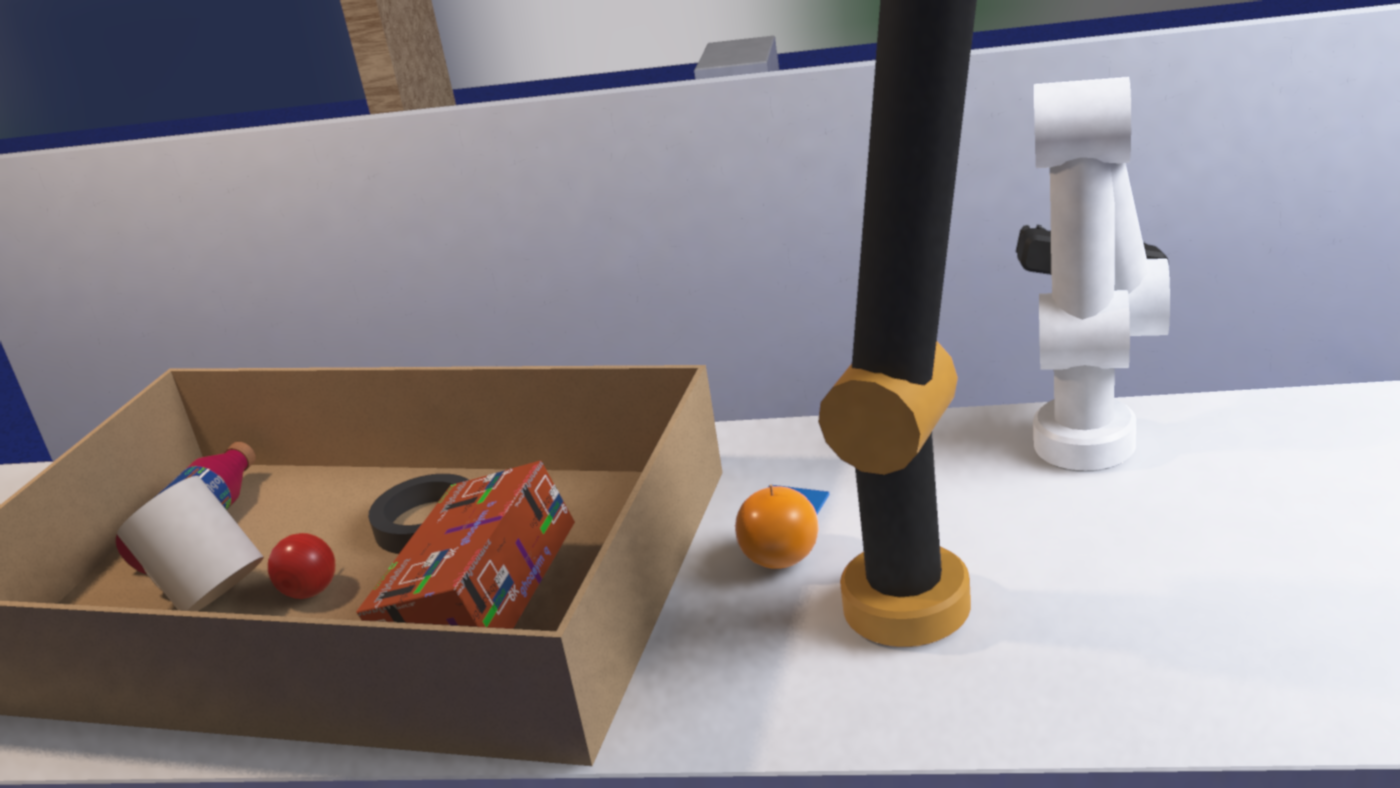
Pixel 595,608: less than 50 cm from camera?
no
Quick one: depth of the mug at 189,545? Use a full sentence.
In this image, the depth of the mug at 189,545 is roughly 115.6 cm.
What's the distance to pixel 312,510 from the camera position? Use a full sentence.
Looking through the camera, pixel 312,510 is about 134.7 cm away.
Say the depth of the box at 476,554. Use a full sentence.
Seen from the camera, the box at 476,554 lies at a depth of 106.2 cm.
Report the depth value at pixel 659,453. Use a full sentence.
From where the picture was taken, pixel 659,453 is about 111.7 cm away.
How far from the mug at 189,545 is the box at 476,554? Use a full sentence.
Between the box at 476,554 and the mug at 189,545, the distance is 28.2 cm.
